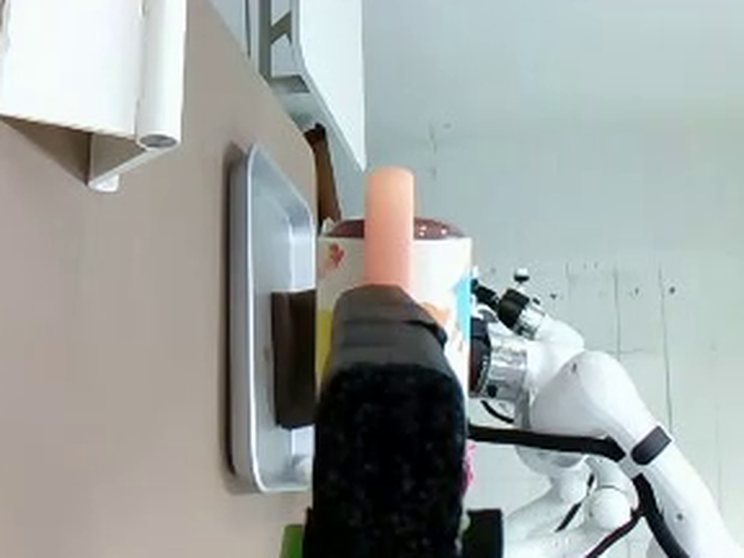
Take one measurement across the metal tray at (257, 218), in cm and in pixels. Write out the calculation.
Real size ≈ 33.7 cm
Opposite edges: (271, 161), (271, 489)
Apparent size = 489 - 161 = 328 px
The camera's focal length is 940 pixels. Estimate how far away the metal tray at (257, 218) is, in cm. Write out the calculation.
Distance from the camera = focal length * real size / apparent size = 940 * 33.7 / 328 = 96.6 cm
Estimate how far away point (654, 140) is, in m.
3.87
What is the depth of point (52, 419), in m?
0.54
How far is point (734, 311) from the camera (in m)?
3.66
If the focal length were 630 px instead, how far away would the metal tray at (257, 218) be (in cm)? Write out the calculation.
Distance from the camera = focal length * real size / apparent size = 630 * 33.7 / 328 = 64.7 cm
